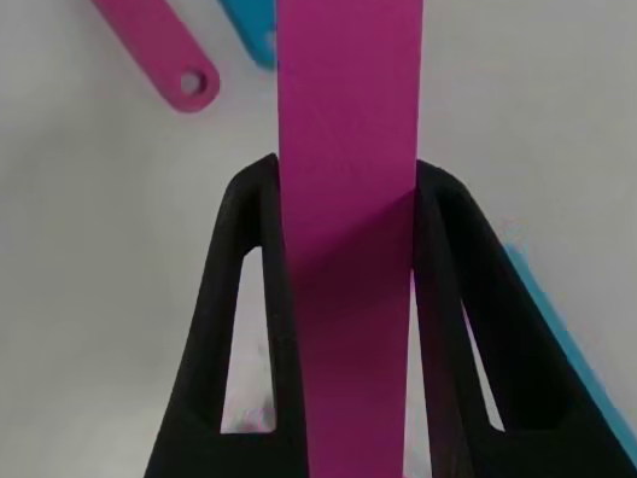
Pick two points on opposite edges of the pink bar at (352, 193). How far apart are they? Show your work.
Real span ~ 2.0 cm
Edges: (281, 191), (413, 196)
Apparent span = sqrt((413 - 281)**2 + (196 - 191)**2) = 132 px
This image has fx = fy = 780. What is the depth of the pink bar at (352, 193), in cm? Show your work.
Depth = focal length * real span / apparent span = 780 * 2.0 / 132 = 11.8 cm
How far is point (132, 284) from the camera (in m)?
0.240
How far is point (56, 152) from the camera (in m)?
0.237
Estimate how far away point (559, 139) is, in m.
0.288
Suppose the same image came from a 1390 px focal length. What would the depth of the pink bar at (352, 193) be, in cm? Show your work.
Depth = focal length * real span / apparent span = 1390 * 2.0 / 132 = 21.1 cm
